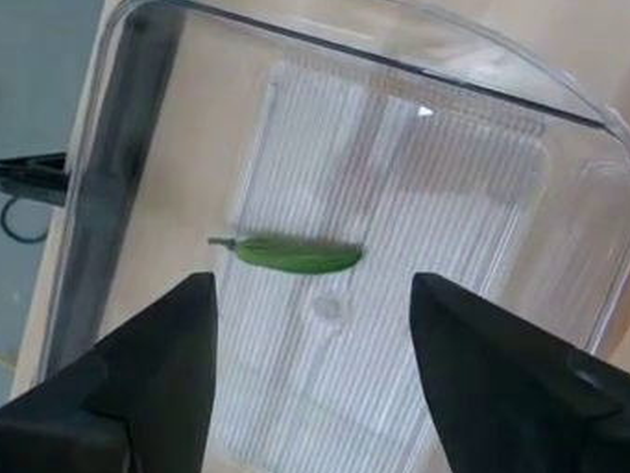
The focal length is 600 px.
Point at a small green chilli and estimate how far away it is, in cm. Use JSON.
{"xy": [279, 252], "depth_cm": 27.5}
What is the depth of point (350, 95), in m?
0.258
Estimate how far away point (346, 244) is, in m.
0.270
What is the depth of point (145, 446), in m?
0.064
